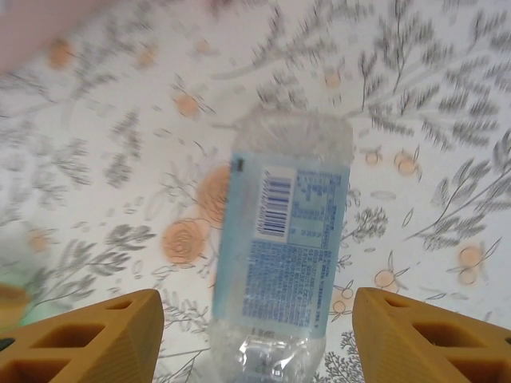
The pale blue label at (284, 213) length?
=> 8cm
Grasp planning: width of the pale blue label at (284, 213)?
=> 5cm
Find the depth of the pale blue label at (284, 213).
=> 14cm
